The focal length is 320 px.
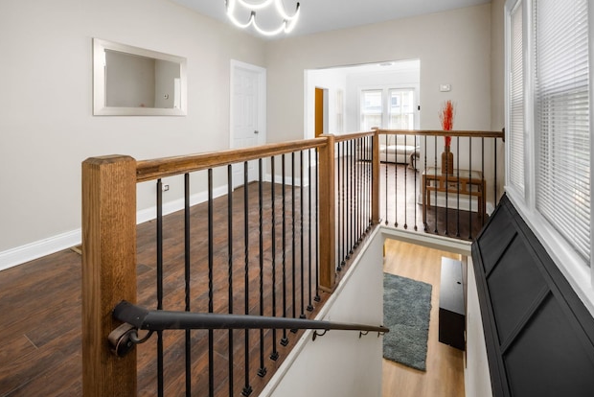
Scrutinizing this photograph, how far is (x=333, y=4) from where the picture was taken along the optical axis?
12.5ft

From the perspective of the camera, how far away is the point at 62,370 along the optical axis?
4.82 ft

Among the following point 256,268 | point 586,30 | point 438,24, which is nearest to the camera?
point 586,30

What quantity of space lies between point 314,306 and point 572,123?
5.40 feet

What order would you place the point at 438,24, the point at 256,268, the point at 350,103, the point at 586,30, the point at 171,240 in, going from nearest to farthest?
the point at 586,30
the point at 256,268
the point at 171,240
the point at 438,24
the point at 350,103

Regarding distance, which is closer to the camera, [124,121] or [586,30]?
[586,30]

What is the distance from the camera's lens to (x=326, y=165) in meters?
2.13

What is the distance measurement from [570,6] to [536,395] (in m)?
1.55

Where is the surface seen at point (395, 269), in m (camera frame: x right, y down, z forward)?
(1.96, 1.42, 6.30)

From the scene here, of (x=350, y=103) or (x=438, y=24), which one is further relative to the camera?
(x=350, y=103)

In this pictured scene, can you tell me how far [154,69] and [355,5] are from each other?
251 cm

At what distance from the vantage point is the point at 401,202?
4416mm

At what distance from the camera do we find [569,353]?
1.12 meters

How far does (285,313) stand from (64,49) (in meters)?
2.96

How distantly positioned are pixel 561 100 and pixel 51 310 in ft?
9.69

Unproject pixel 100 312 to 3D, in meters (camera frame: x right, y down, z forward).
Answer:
(-0.44, 0.25, 0.72)

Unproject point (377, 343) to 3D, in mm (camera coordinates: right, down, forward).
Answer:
(927, 1658, 3622)

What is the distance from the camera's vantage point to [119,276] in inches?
30.0

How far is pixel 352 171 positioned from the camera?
3.08 meters

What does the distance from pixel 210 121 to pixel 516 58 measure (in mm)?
3526

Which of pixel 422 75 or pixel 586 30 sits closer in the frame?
pixel 586 30

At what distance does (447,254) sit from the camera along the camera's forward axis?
6.63 m

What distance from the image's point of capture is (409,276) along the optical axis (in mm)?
6225
